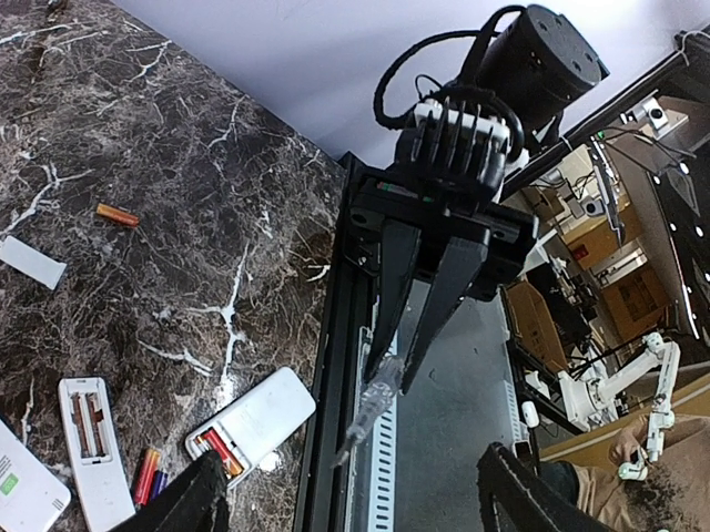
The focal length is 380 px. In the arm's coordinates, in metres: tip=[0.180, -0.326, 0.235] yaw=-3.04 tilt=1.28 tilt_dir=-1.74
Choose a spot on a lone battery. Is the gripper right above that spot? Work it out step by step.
Lone battery: at (117, 216)
Spot straight below the gripper: (146, 502)
Offset right in the image ≈ -0.105 m
Offset up in the image ≈ 0.227 m
Image right, in the arm's axes = (cos(yaw), sin(yaw)) = (cos(-3.04), sin(-3.04)) = (-0.995, -0.101)
Image up, in the arm's axes = (-sin(yaw), cos(yaw)) = (0.101, -0.995)
Move = offset right × image right + offset up × image up = -0.105 × (-0.995, -0.101) + 0.227 × (0.101, -0.995) = (0.127, -0.215) m
Target = tip + move = (0.180, -0.326) + (0.127, -0.215) = (0.307, -0.541) m
Length of the move = √(0.127² + (-0.215)²) = 0.250 m
Lined up (within 0.02 m)? 0.250 ≥ 0.02, so no
